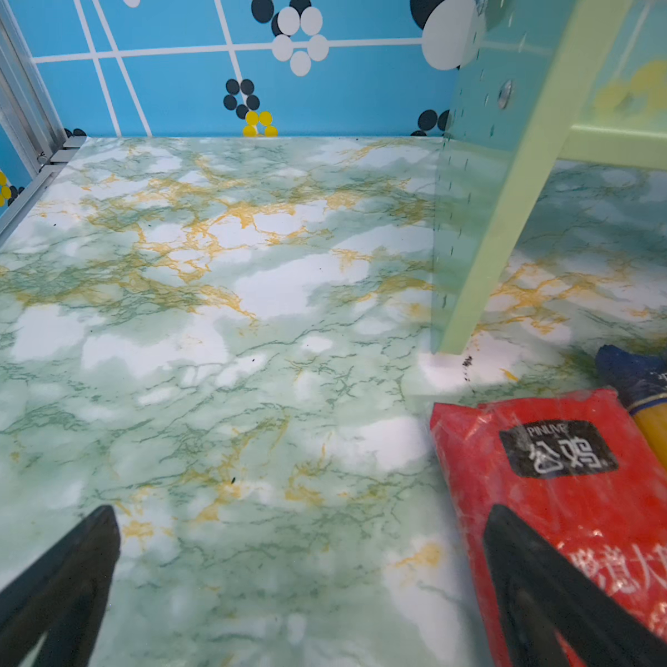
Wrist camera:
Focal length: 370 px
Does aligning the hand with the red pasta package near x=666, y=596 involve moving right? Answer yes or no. Yes.
